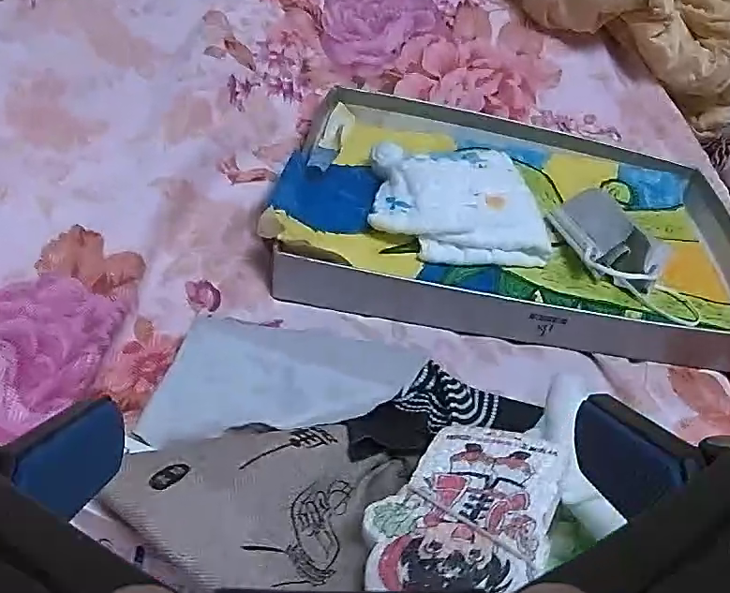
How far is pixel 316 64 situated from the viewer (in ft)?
2.047

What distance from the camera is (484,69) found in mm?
675

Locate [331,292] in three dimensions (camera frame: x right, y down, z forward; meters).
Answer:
(-0.020, -0.002, 0.422)

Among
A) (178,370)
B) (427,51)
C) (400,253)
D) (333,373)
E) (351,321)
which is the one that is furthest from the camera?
(427,51)

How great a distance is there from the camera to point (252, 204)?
0.466 m

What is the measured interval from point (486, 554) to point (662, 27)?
2.129 ft

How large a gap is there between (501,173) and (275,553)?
0.388 meters

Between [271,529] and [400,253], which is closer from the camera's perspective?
[271,529]

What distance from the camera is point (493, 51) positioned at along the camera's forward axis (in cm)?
68.5

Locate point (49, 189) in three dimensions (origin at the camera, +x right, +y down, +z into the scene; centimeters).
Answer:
(-18.6, -6.0, 38.1)

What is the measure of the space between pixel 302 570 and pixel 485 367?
219 millimetres

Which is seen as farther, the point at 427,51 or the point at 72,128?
the point at 427,51

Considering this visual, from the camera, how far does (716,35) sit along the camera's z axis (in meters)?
0.682

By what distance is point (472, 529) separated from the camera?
0.718 ft

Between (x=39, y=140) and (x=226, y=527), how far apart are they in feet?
0.958

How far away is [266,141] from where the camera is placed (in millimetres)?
525

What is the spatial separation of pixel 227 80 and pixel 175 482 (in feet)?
1.309

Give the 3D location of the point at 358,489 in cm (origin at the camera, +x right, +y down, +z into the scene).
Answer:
(-0.2, 7.3, 25.8)

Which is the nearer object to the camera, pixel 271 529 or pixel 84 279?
pixel 271 529

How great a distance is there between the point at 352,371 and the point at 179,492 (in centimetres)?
12.4

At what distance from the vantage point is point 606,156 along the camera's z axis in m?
0.625

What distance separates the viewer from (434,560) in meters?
0.210

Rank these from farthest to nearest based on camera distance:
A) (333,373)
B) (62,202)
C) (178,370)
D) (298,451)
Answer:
(62,202) > (333,373) > (178,370) > (298,451)
